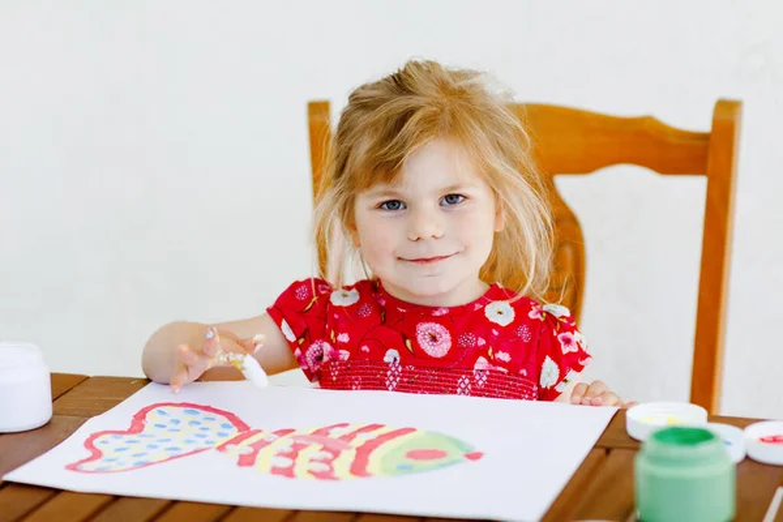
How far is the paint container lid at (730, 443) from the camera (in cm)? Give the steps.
Edges: (709, 422), (739, 463)
True size ≈ 3.2 cm
Size in pixels = √((739 − 709)² + (463 − 422)²) = 51 px
Focal length ≈ 2010 px
Distance = focal length × true size ÷ size in pixels = 2010 × 3.2 ÷ 51 = 126.1 cm
